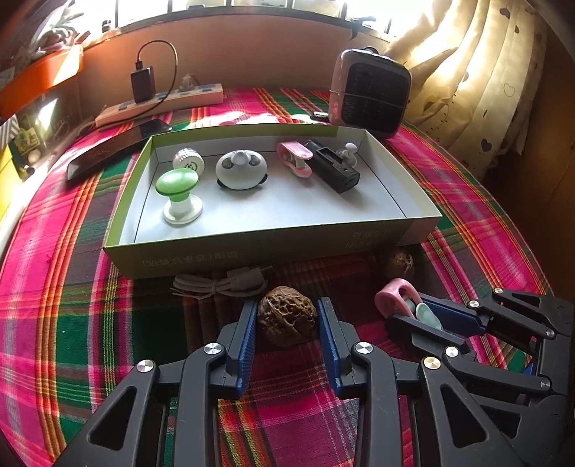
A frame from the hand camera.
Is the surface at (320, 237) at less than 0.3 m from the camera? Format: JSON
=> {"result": true}
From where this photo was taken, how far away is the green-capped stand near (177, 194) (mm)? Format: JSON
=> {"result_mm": 143}
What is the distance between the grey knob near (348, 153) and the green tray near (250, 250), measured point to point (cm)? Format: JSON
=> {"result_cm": 15.8}
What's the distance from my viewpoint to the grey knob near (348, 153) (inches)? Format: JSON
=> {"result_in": 8.9}
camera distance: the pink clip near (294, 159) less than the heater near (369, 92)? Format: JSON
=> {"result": true}
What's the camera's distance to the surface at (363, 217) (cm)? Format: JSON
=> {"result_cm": 19.3}
